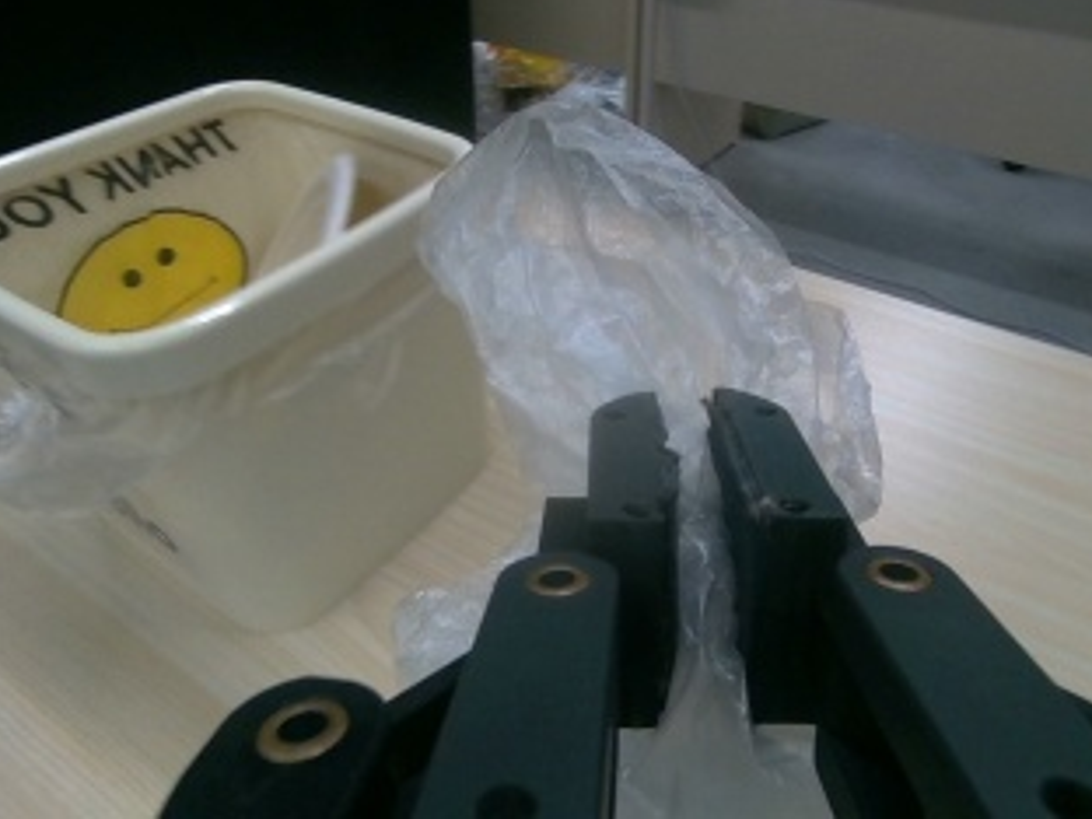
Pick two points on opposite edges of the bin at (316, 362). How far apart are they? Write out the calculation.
Actual size ≈ 20.8 cm
Edges: (109, 121), (439, 506)
Size in pixels = √((439 − 109)² + (506 − 121)²) = 507 px
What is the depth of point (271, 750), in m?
0.054
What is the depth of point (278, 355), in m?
0.230
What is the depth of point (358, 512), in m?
0.296
